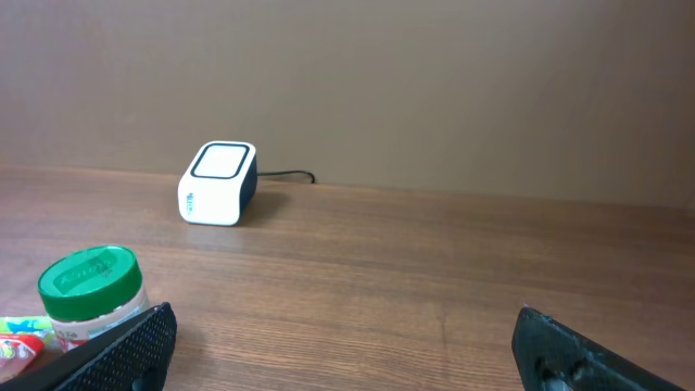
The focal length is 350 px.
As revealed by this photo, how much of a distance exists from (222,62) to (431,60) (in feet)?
1.10

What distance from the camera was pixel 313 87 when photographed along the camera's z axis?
22.58 inches

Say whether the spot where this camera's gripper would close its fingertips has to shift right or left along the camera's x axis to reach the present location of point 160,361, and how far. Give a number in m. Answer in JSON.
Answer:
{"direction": "left", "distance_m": 0.046}

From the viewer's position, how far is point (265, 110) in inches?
23.55

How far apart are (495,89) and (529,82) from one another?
50 millimetres

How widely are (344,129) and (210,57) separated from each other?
24.8cm

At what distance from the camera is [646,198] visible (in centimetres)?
59.6

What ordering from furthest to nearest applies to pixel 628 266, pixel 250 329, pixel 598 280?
pixel 628 266 > pixel 598 280 > pixel 250 329

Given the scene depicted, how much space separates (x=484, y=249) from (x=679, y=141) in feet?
1.26

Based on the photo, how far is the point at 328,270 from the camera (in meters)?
0.42

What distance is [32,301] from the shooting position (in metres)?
0.36

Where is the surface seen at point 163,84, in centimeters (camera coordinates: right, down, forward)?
(-30.8, -18.7, 59.6)

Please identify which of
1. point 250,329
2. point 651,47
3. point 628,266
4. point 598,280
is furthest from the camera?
point 651,47

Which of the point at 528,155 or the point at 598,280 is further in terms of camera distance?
the point at 528,155

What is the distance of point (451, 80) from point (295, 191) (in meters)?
0.31

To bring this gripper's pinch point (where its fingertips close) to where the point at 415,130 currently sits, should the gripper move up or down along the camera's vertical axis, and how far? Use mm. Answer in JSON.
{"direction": "up", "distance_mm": 140}

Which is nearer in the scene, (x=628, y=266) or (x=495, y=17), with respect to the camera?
(x=628, y=266)

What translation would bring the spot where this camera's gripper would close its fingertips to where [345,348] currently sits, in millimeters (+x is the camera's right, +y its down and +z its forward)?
(2, 103, 221)

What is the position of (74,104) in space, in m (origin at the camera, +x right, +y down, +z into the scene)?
(-0.486, -0.161, 0.628)

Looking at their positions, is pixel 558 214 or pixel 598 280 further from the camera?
pixel 558 214

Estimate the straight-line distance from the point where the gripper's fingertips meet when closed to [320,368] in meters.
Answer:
0.23

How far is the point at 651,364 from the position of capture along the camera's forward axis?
0.31 metres

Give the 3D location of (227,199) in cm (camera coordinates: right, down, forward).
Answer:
(-16.0, 0.7, 48.2)

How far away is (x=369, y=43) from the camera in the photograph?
0.54 meters

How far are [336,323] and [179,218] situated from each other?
0.30m

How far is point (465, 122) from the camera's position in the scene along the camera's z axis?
0.57m

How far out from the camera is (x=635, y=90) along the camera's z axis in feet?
1.73
